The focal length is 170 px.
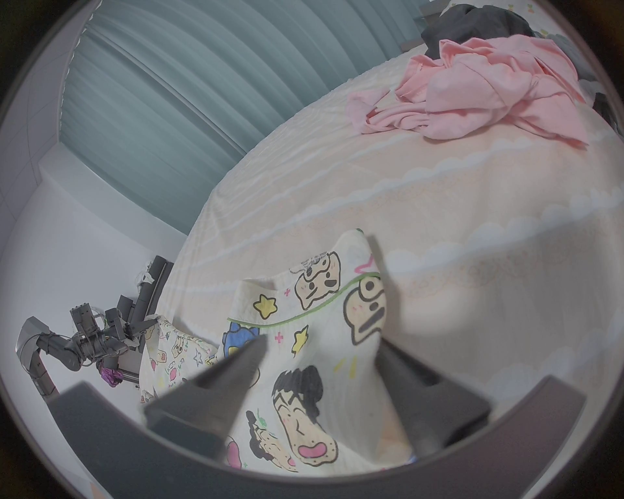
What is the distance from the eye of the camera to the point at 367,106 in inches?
8.07

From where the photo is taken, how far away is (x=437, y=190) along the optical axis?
0.106 meters

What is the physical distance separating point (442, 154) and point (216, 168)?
1617 mm

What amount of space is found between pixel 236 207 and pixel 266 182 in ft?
0.384

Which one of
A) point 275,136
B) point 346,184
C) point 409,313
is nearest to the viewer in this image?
point 409,313

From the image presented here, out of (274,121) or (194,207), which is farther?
(194,207)

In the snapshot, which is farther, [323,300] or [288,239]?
[288,239]

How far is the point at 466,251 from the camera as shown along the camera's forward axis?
0.252 feet

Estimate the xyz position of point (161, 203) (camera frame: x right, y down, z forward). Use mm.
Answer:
(-1782, -554, 1537)

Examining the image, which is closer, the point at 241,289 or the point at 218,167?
the point at 241,289

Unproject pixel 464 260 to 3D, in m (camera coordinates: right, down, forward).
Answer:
(0.088, 0.006, 0.076)

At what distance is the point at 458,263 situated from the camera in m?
0.078

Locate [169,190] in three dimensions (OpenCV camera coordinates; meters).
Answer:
(-1.517, -0.633, 1.401)

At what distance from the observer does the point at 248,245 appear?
25.4 cm

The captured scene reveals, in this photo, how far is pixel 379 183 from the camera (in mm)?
147

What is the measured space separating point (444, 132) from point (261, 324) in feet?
0.832

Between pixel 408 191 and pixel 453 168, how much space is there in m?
0.045

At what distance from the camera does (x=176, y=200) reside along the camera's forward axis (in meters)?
1.528

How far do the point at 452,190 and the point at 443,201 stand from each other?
0.043 ft

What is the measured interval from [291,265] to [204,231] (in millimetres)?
555

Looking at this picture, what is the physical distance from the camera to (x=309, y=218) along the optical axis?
0.187 meters

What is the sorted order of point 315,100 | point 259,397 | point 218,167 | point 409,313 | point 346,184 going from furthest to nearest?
point 218,167 → point 315,100 → point 346,184 → point 259,397 → point 409,313

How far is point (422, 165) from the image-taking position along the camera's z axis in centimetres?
12.5
